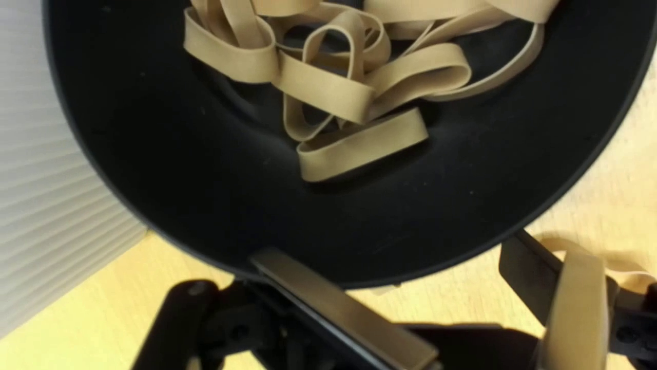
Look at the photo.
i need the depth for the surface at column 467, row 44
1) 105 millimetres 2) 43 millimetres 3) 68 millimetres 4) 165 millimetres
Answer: 4)
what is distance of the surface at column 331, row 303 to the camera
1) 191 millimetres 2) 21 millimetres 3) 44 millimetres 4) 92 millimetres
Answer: 4)
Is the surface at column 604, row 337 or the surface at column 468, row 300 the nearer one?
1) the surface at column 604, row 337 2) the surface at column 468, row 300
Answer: 1)
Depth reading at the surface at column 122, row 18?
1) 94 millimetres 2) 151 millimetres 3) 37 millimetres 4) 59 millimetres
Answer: 2)
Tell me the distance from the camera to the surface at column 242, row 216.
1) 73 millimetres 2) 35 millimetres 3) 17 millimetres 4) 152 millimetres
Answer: 4)
